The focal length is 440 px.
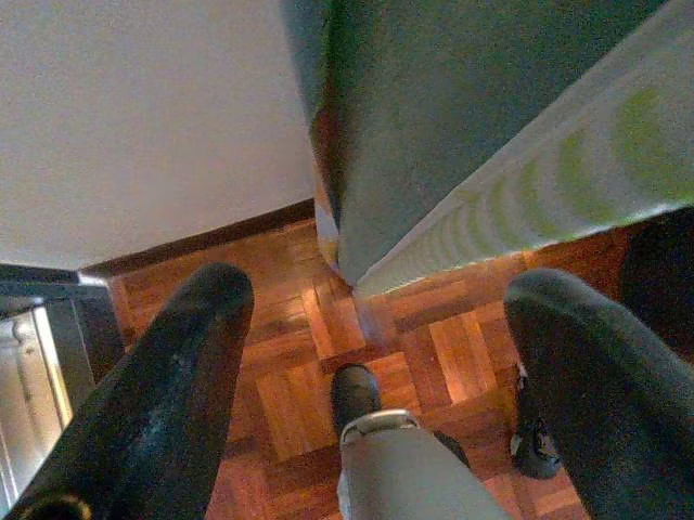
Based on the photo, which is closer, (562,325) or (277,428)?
(562,325)

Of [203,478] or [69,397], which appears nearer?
[203,478]

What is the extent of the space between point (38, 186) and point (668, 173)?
370 millimetres

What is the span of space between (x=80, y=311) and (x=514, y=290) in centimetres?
62.0

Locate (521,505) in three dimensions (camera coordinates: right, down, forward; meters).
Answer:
(0.264, 0.372, 0.665)

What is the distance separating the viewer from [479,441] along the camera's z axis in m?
0.664

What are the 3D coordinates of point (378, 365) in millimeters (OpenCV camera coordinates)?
(46, 157, 664)

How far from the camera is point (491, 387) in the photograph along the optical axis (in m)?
0.667

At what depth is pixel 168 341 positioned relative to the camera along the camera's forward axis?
68 millimetres

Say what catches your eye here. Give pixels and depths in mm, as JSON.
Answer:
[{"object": "wooden parquet floor", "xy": [292, 359], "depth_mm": 659}]

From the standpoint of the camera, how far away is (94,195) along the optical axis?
36.1 cm

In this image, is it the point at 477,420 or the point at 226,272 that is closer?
the point at 226,272

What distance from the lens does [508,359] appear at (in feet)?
2.205

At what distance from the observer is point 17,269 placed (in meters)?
0.496

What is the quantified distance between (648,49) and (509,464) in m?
0.733

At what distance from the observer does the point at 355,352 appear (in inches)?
26.03

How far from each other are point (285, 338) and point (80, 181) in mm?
393

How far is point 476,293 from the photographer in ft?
2.197
